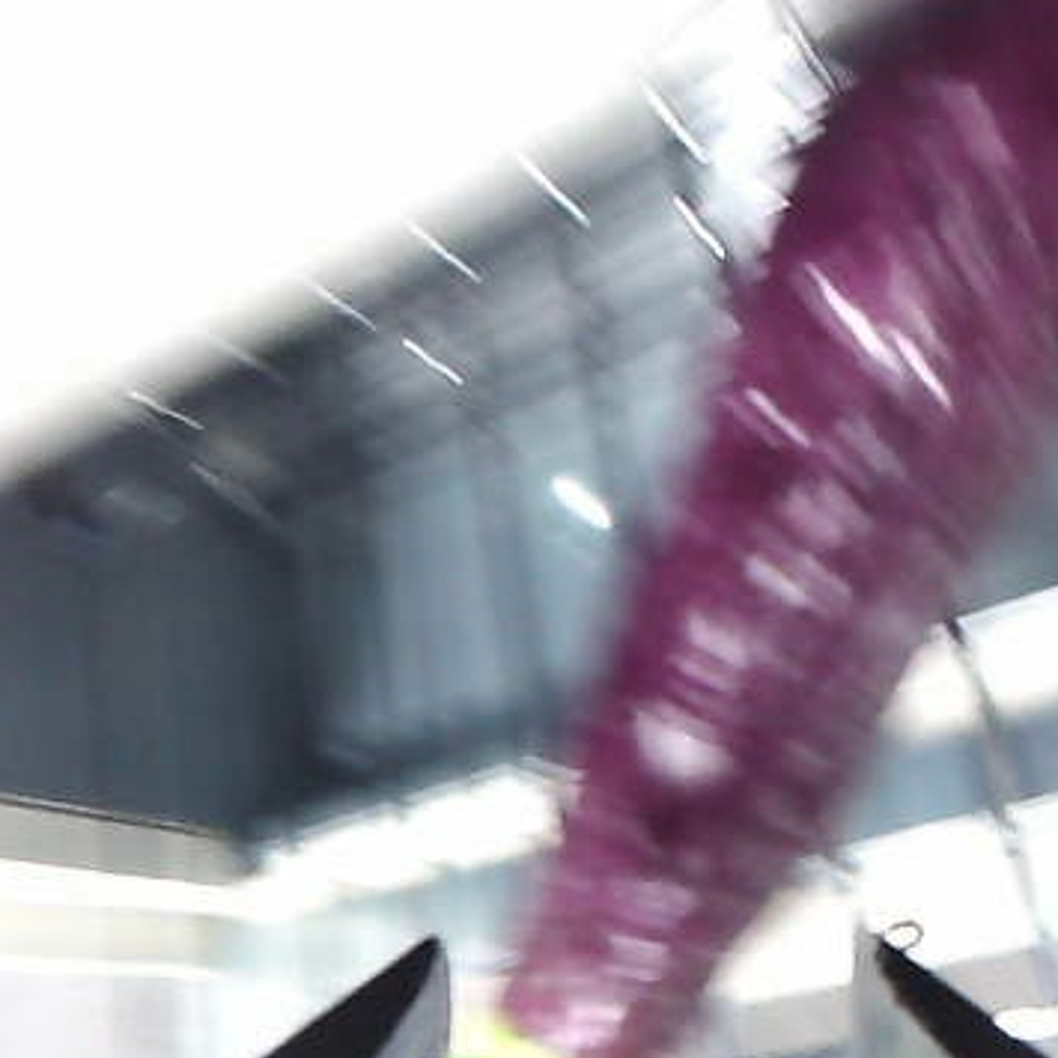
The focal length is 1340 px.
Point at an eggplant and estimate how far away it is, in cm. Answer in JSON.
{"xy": [946, 260], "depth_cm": 13.5}
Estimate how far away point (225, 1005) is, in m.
0.333
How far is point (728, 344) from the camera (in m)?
0.149
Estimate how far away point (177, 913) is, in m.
0.259
